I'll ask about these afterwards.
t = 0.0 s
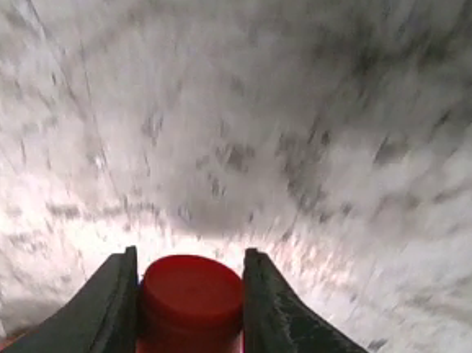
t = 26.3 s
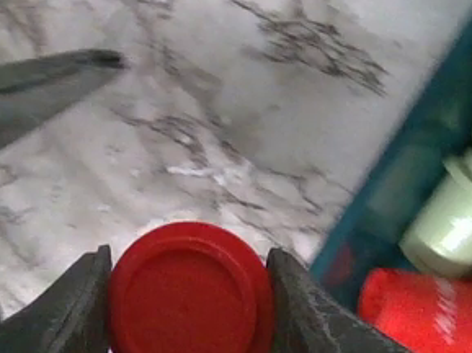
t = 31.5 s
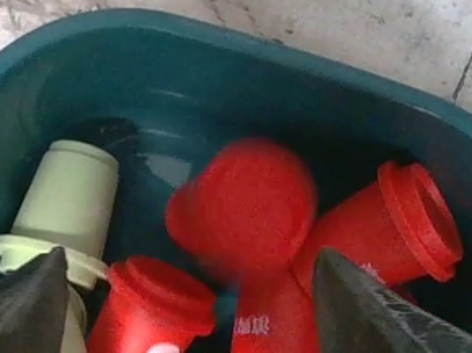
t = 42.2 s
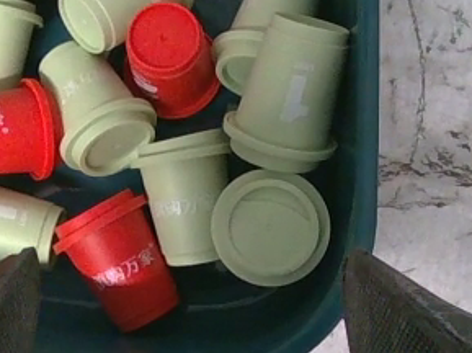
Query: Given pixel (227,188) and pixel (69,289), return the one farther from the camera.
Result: pixel (69,289)
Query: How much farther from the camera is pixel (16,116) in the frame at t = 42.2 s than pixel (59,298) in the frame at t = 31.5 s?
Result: 72 millimeters
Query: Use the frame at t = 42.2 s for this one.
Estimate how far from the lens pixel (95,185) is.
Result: approximately 243 millimeters
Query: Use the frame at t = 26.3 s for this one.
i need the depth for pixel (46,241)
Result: approximately 358 millimeters
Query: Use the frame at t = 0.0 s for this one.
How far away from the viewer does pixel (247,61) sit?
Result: approximately 197 millimeters
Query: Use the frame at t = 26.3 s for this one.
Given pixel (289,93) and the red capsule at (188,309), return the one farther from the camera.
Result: pixel (289,93)
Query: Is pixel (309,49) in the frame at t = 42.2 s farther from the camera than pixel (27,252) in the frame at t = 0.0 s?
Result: no
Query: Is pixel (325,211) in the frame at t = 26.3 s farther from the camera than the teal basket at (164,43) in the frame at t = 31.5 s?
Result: yes
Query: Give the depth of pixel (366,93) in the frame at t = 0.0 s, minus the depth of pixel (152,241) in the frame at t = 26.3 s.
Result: 73 millimeters
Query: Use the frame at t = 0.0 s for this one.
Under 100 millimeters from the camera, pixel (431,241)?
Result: no
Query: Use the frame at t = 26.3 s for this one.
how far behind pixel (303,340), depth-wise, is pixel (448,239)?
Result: approximately 132 millimeters
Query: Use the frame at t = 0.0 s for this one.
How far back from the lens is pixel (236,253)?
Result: approximately 217 millimeters
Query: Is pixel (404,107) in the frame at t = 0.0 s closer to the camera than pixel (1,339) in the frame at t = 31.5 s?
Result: no
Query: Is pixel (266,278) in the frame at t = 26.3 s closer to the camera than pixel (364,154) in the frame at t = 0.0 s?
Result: yes
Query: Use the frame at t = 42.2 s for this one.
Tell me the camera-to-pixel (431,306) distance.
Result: approximately 109 millimeters
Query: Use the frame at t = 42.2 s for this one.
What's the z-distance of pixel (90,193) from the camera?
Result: approximately 242 millimeters
